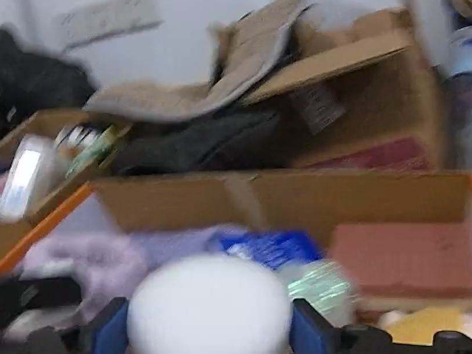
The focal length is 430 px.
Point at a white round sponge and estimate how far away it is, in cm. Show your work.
Location: (207, 319)
Opposite edges: (129, 336), (287, 336)
Span in the image = 287 - 129 = 158 px
Real span ~ 4.7 cm
Distance = focal length * real span / span in the image = 430 * 4.7 / 158 = 12.8 cm
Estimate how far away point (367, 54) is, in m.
0.361
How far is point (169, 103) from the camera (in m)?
0.461
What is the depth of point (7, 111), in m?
0.756
